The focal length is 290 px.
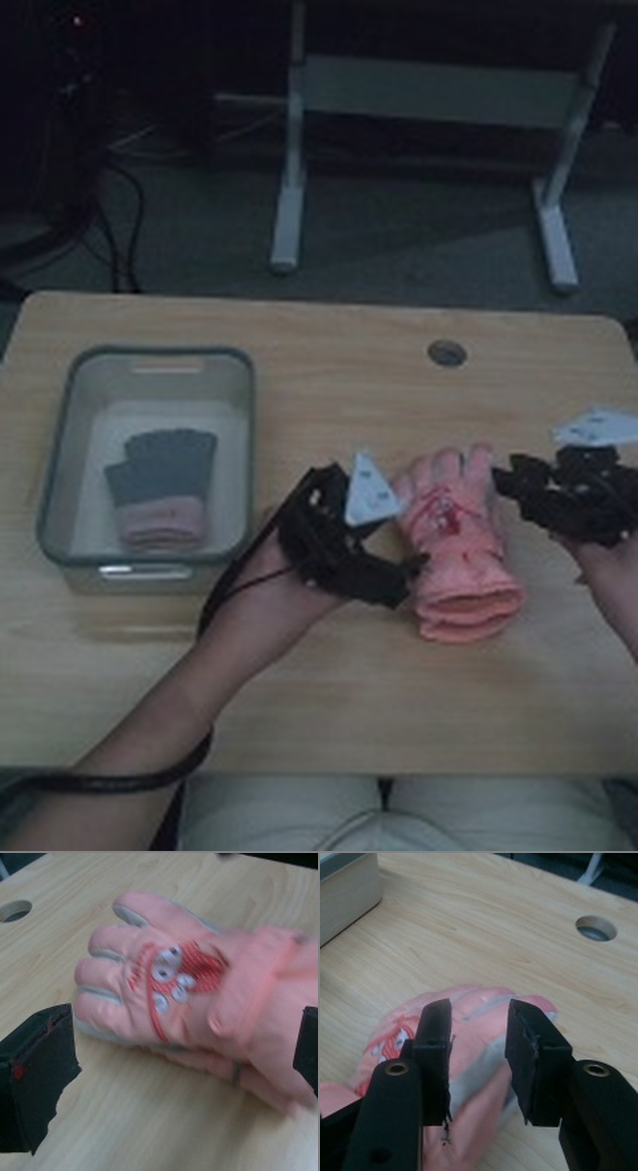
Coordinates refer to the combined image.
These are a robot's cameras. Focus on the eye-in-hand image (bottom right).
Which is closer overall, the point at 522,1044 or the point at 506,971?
the point at 522,1044

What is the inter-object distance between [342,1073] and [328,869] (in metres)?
0.20

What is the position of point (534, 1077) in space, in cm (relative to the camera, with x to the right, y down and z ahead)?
(1.4, 1.7, 7.7)

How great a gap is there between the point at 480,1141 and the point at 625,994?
0.758 ft

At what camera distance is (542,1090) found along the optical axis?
7.8 centimetres

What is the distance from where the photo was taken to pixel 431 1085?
7.4 centimetres

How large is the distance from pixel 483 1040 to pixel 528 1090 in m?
0.08

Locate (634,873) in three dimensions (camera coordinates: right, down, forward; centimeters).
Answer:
(84.2, -75.6, 164.9)

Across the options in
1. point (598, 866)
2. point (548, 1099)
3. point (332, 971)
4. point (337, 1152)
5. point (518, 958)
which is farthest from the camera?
point (598, 866)

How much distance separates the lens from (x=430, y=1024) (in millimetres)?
84

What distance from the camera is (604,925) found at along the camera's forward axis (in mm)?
380

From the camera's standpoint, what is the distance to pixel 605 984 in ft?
1.04

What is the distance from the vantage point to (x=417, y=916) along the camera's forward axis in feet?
1.18

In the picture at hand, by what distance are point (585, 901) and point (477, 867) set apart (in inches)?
6.51

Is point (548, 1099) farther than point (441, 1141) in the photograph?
No

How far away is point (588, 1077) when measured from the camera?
6.9 cm

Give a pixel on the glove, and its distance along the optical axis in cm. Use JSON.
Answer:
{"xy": [389, 1033], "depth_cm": 17.7}

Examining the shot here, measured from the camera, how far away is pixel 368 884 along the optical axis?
32.9 centimetres
